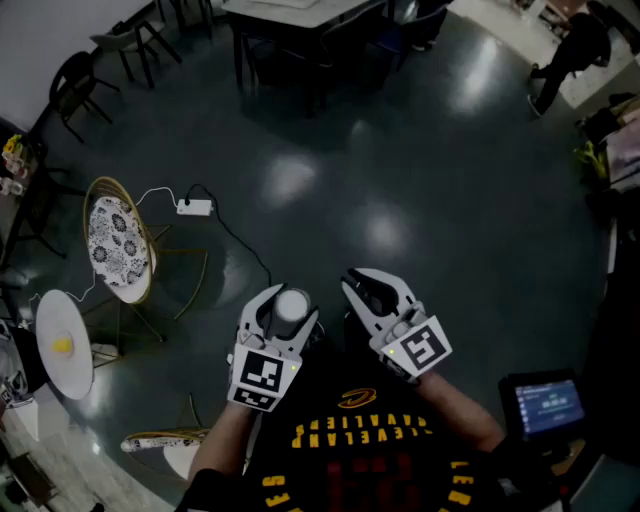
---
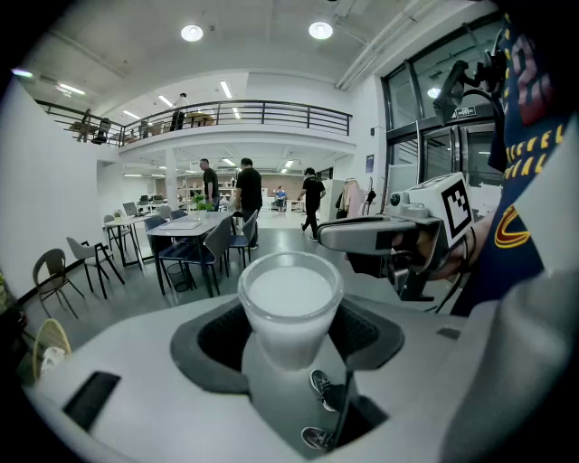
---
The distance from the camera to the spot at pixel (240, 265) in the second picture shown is 199 centimeters.
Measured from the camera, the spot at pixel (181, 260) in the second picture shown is 117 centimeters away.
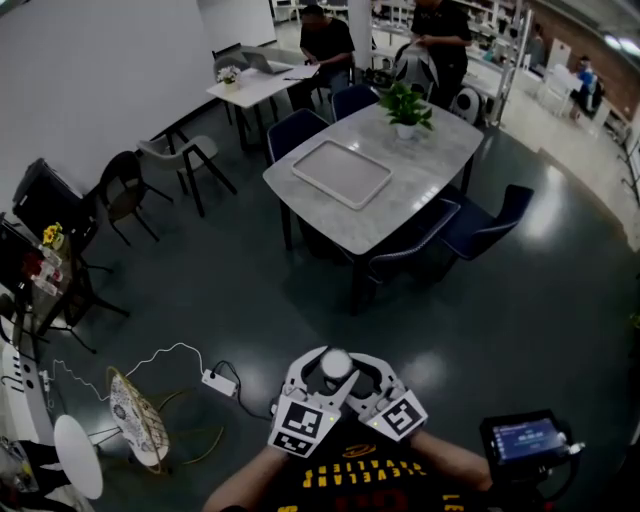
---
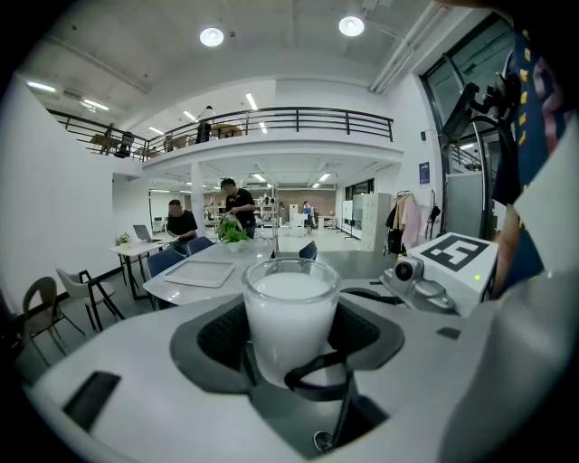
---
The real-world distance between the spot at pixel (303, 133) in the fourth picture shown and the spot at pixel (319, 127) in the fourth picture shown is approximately 62 centimeters.
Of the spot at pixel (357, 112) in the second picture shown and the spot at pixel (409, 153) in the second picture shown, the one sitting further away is the spot at pixel (357, 112) in the second picture shown.
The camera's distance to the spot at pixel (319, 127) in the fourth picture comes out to 295 centimeters.
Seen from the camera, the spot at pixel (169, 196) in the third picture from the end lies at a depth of 316 centimeters.
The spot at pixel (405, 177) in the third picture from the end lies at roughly 240 centimeters from the camera.
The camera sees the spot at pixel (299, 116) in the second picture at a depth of 328 centimeters.
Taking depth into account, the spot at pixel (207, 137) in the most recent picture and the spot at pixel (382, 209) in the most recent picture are 544 centimeters apart.
